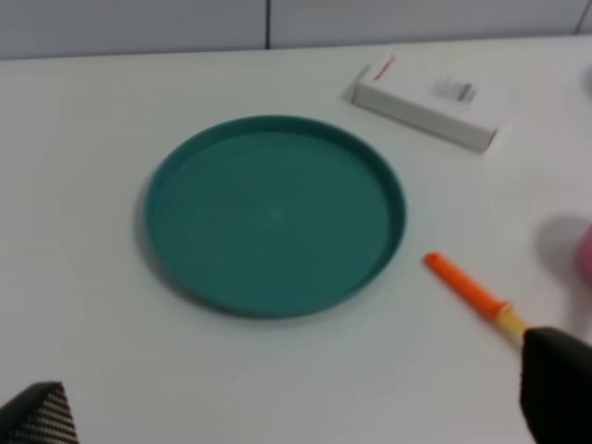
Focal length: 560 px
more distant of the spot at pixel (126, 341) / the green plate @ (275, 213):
The green plate @ (275, 213)
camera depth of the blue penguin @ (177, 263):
No blue penguin in this image
